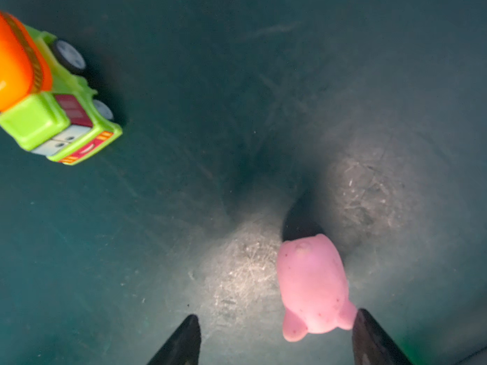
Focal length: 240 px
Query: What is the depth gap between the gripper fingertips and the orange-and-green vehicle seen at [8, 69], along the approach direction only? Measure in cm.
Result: 2.2 cm
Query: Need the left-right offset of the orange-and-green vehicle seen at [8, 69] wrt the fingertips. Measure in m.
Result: 0.082 m to the left
